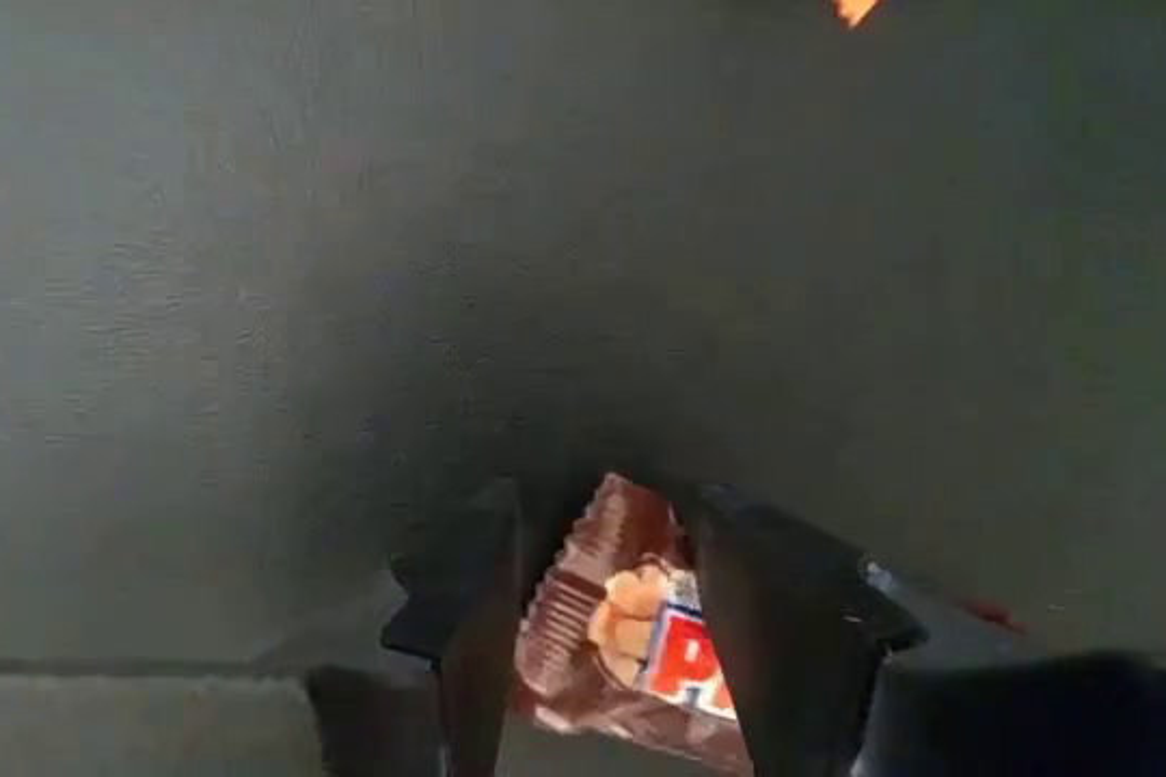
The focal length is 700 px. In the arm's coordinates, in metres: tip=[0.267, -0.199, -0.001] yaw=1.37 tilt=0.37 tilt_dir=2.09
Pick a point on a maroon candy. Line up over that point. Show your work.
Maroon candy: at (627, 633)
Where the gripper would land: (599, 517)
Gap right in the picture: about 0.000 m
Gap up in the picture: about -0.014 m
Picture right, in the arm's axes = (cos(yaw), sin(yaw)) = (cos(1.37), sin(1.37)) = (0.199, 0.980)
Picture up, in the arm's axes = (-sin(yaw), cos(yaw)) = (-0.980, 0.199)
Move = gap right * picture right + gap up * picture up = 0.000 * (0.199, 0.980) + (-0.014) * (-0.980, 0.199) = (0.014, -0.003) m
Goal = tip + move = (0.267, -0.199) + (0.014, -0.003) = (0.281, -0.202) m
Length of the move = sqrt(0.014^2 + (-0.003)^2) = 0.014 m
Lined up to begin with (within 0.02 m)? 0.014 < 0.02, so yes
